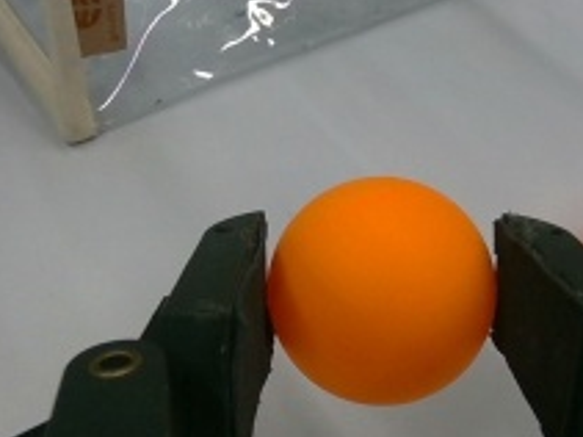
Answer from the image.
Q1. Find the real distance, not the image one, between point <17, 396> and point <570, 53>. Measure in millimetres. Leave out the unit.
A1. 239

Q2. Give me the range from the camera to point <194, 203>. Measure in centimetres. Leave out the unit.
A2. 19.7

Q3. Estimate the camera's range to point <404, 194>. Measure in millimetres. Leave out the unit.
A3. 82

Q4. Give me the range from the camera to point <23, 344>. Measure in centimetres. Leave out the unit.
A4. 16.7

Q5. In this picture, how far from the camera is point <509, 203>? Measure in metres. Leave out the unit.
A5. 0.199

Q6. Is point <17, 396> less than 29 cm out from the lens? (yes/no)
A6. Yes

